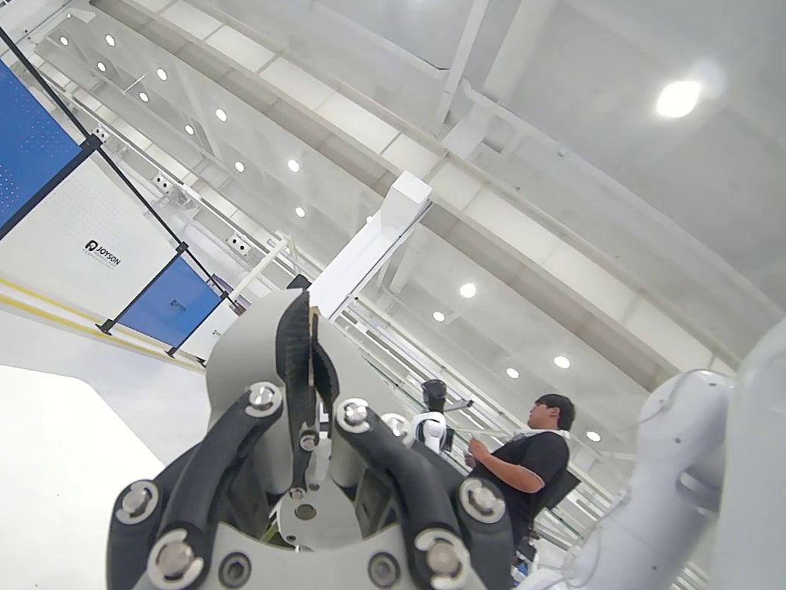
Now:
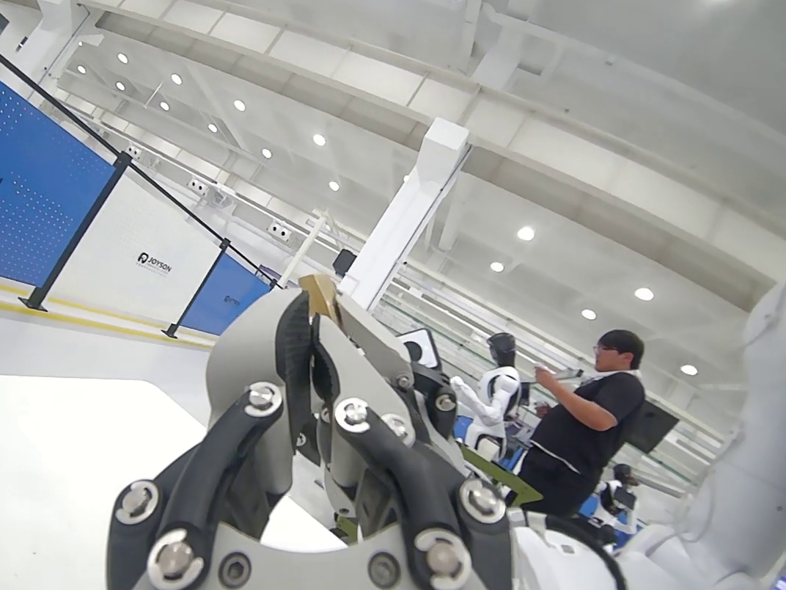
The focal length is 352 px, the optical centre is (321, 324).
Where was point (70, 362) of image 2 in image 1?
out of view
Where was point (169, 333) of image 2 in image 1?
[104, 329]
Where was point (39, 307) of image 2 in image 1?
out of view
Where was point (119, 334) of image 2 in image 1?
[47, 320]
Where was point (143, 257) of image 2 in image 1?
[91, 244]
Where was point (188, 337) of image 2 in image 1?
[124, 336]
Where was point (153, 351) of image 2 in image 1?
[84, 345]
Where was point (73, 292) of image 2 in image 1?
[6, 268]
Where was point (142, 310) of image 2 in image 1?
[79, 300]
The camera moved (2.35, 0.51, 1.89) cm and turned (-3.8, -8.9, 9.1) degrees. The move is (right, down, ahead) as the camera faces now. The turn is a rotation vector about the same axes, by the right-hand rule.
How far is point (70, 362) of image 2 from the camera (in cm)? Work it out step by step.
In image 1: out of view, so can't triangulate
Depth by eye ≈ 186.5 cm
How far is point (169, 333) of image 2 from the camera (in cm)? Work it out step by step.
In image 1: (104, 329)
Lens distortion: small
Corrected for the turn = (104, 329) rotated by (3.8, 8.9, -9.1) degrees = (175, 334)
Shift in x = 175 - 169 = 6 px, too small to triangulate
Depth by eye ≈ 355.6 cm
